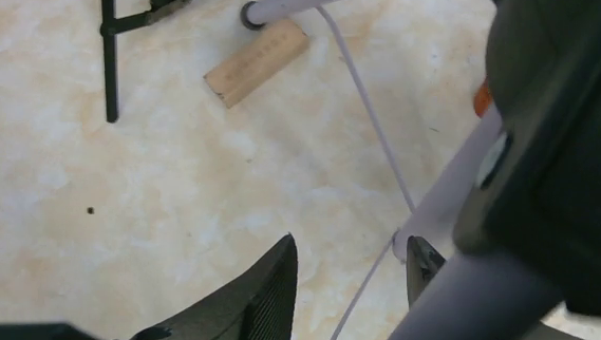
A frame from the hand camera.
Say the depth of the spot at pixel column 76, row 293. Relative to the camera, the spot at pixel column 76, row 293 sits at a depth of 31 centimetres.
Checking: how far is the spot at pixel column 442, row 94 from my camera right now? By my estimate, the spot at pixel column 442, row 94 is 32 centimetres from the camera.
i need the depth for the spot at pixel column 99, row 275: The z-distance from the camera to the spot at pixel column 99, row 275 is 31 centimetres.
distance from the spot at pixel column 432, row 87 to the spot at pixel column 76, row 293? Between the spot at pixel column 432, row 87 and the spot at pixel column 76, row 293, the distance is 28 centimetres.
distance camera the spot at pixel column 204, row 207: From the viewpoint of this photo, the spot at pixel column 204, row 207 is 32 centimetres away.
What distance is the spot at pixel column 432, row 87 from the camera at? The distance between the lens and the spot at pixel column 432, row 87 is 32 centimetres.
